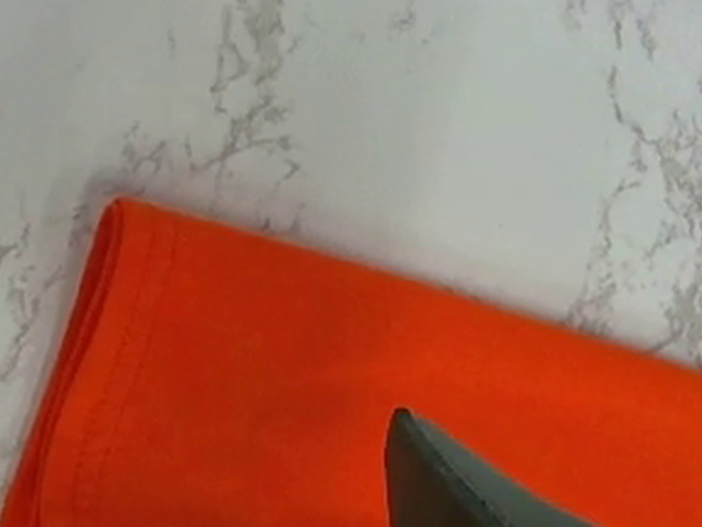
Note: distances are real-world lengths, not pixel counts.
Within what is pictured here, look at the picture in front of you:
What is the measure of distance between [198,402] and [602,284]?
5.32 inches

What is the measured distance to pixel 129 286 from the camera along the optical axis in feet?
0.801

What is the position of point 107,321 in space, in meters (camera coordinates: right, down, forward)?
(-0.063, 0.015, 0.244)

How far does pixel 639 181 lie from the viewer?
0.318 m

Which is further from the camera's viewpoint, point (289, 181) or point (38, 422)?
point (289, 181)

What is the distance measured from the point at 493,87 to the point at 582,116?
1.25 inches

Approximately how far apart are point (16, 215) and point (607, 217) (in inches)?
7.08

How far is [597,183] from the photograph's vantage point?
1.024 feet

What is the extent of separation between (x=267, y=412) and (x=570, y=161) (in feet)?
0.392

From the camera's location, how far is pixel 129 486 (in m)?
0.256

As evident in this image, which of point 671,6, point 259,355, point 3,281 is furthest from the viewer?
point 671,6

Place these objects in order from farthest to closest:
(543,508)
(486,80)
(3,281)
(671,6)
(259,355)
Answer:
(671,6) → (486,80) → (259,355) → (3,281) → (543,508)

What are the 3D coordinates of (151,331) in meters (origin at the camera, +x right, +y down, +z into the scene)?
(-0.053, 0.018, 0.252)

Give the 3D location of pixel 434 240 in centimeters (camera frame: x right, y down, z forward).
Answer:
(2.3, -0.6, 29.1)

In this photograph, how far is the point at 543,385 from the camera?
1.013 ft

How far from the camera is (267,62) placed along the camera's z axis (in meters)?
0.263

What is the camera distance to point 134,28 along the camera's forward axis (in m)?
0.247

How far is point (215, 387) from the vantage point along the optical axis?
264mm

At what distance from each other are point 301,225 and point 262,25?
0.180 ft

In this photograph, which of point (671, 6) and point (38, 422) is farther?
point (671, 6)

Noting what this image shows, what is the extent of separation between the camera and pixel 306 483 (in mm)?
280

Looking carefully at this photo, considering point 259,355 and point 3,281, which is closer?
point 3,281

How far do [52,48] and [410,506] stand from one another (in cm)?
15.8
